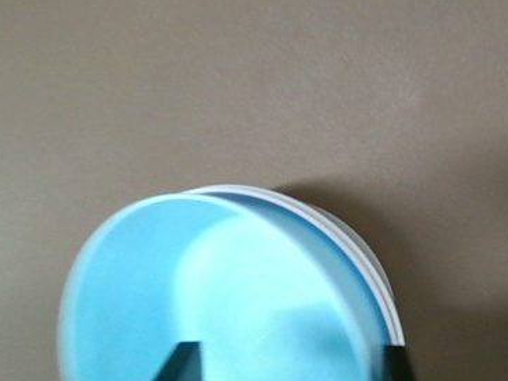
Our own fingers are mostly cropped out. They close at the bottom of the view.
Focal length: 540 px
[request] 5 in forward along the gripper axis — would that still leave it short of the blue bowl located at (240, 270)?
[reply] no
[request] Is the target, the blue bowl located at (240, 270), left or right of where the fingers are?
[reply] left
